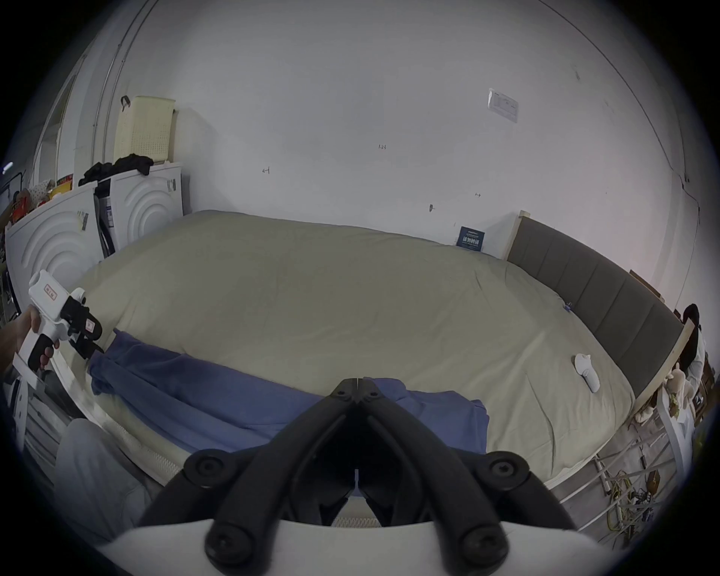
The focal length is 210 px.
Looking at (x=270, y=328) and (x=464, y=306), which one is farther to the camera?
(x=464, y=306)

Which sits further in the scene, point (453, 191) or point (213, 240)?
point (453, 191)

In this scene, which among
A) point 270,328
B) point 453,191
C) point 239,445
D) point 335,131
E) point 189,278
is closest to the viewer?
point 239,445

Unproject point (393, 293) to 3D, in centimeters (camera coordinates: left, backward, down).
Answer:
(-9.0, -56.5, 1.3)

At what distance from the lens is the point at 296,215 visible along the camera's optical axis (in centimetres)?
117.7

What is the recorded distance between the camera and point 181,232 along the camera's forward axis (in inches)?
28.42

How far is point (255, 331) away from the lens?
36.4 cm

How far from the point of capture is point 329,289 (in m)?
0.529

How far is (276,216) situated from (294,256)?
0.677 metres

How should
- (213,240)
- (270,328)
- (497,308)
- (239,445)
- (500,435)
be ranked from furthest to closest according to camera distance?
(213,240)
(497,308)
(270,328)
(500,435)
(239,445)

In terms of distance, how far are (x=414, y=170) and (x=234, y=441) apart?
1272 mm

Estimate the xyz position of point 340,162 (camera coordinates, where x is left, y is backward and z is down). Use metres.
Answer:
(0.106, -1.028, -0.683)

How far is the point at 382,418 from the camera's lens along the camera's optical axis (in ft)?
0.225

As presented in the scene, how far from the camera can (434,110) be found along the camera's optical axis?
0.850m

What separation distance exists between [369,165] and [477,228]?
0.752 meters

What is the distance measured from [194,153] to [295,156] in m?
0.772

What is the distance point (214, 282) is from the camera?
46.6 cm

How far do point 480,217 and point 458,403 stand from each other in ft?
3.975

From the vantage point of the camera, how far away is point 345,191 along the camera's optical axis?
3.635 feet

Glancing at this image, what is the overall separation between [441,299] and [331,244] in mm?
462

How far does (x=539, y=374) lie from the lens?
0.354 m

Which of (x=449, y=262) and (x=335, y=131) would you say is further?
(x=335, y=131)

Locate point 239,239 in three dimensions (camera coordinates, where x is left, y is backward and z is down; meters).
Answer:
(0.470, -0.733, -0.192)
